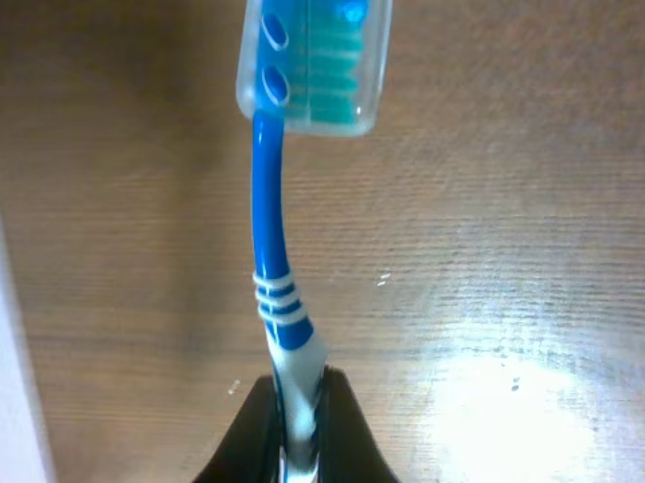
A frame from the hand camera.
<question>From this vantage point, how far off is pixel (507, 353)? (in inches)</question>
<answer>6.6 inches</answer>
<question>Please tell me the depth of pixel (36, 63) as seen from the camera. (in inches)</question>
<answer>5.4 inches</answer>
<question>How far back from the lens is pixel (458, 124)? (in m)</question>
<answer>0.143 meters</answer>
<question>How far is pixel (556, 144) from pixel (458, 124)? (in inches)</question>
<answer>1.2 inches</answer>
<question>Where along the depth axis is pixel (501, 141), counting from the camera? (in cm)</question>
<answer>14.4 centimeters</answer>
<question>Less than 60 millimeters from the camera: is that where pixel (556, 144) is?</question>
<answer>no</answer>
